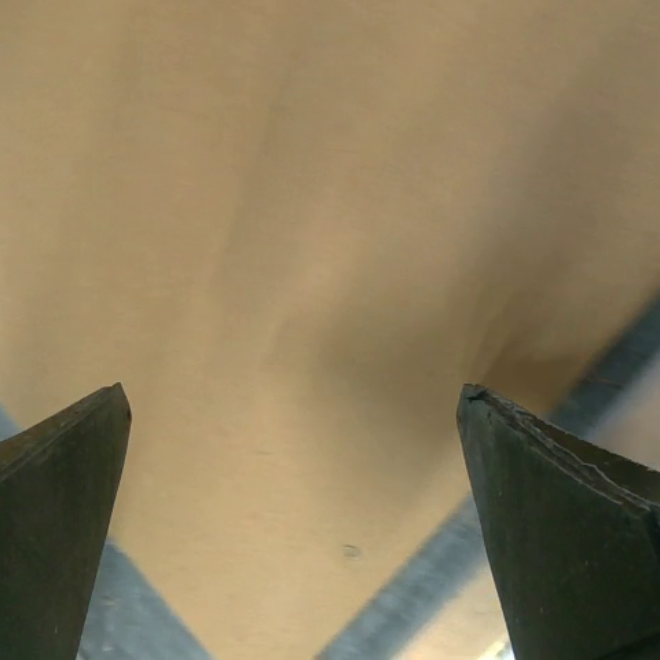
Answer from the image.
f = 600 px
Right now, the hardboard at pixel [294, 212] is 6 cm from the gripper tips.
